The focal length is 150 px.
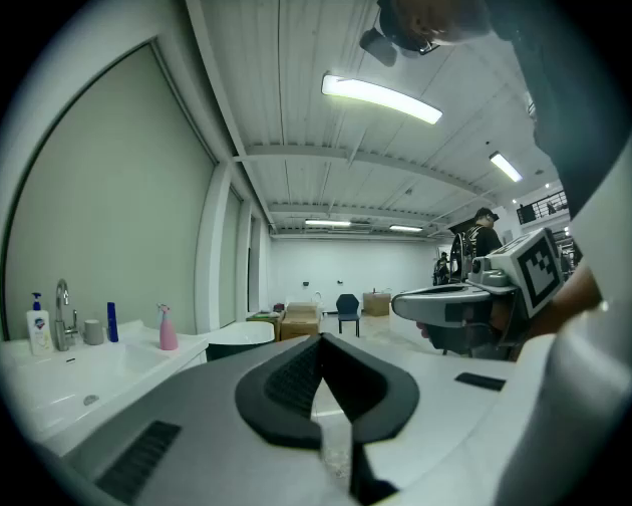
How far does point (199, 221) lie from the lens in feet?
4.609

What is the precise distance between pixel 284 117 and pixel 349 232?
11.535 ft

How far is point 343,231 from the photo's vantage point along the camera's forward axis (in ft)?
14.732

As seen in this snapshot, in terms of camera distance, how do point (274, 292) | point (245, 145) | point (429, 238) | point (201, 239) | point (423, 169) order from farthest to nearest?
point (429, 238) > point (274, 292) > point (423, 169) > point (245, 145) > point (201, 239)

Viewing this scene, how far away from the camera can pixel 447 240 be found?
4787 mm

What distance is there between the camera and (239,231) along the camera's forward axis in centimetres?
242.5

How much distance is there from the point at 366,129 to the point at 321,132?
1.920 ft

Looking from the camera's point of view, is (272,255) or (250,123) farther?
(272,255)

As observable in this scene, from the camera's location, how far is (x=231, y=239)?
2157 millimetres

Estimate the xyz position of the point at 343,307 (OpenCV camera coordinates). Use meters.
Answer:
(0.532, 1.060, 2.803)

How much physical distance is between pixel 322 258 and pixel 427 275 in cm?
376.7

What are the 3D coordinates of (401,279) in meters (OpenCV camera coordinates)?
(2.790, 0.863, 4.500)

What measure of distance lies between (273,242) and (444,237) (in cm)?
614.3

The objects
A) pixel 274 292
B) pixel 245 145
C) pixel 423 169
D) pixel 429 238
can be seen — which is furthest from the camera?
pixel 429 238

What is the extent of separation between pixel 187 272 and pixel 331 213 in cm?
297.3

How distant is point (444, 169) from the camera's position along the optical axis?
77.62 inches

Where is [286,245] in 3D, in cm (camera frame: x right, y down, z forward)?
(-89.8, -23.0, 454.2)

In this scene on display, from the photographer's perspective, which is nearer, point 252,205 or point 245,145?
point 245,145

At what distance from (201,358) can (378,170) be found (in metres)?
3.011

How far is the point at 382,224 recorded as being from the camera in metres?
4.199

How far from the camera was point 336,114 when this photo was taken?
1361 millimetres

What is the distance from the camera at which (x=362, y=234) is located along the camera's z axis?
14.703 feet

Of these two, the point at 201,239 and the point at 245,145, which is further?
the point at 245,145
